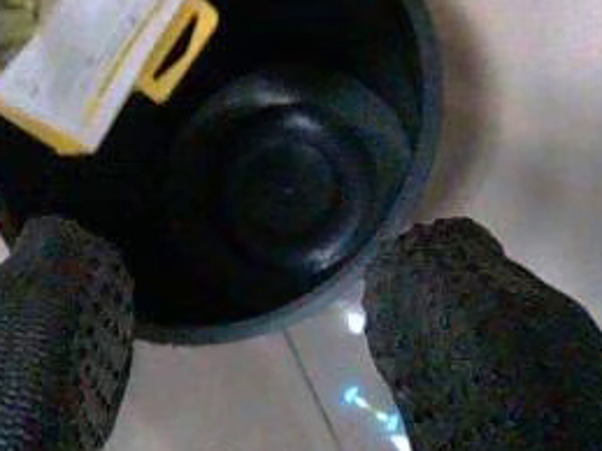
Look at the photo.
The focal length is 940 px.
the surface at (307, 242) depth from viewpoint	70 cm.
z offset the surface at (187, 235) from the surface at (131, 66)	28 cm.
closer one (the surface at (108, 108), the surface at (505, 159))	The surface at (108, 108).
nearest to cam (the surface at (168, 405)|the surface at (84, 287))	The surface at (84, 287).
